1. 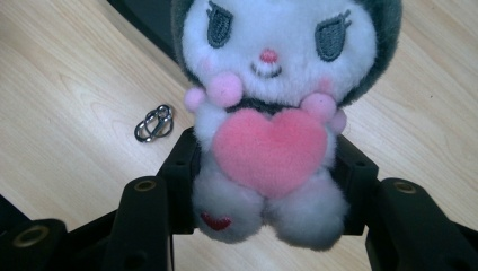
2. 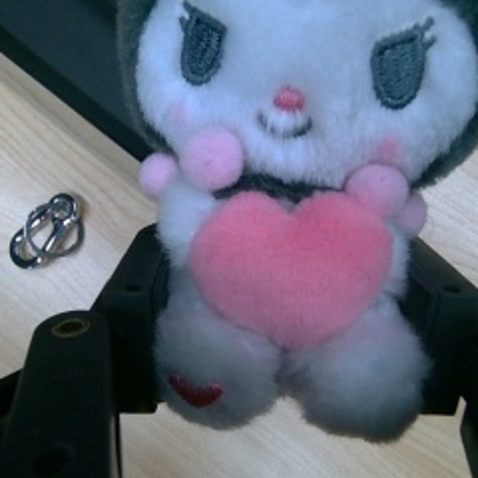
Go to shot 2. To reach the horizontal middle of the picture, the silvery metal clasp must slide right.
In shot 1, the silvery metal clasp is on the left.
